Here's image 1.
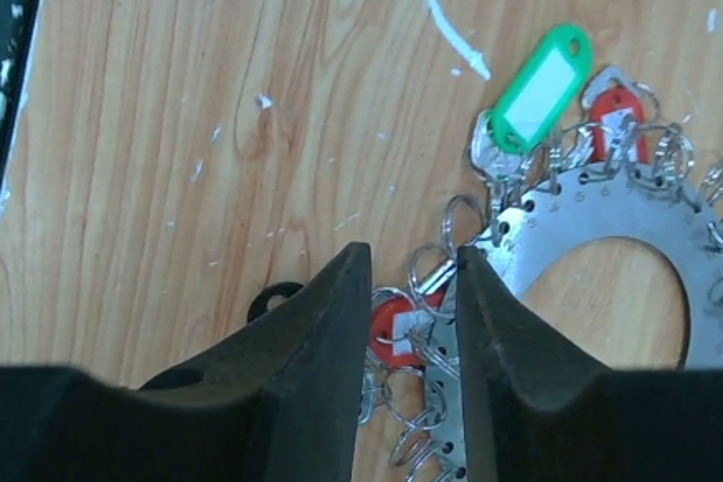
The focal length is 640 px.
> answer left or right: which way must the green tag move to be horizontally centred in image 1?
left
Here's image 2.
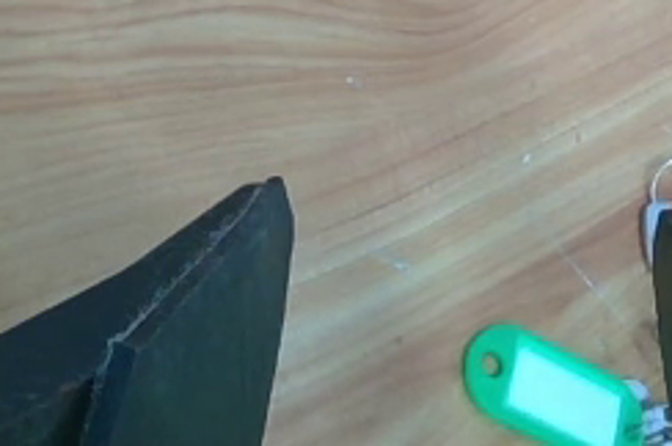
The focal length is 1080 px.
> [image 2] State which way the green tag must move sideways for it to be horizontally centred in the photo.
left
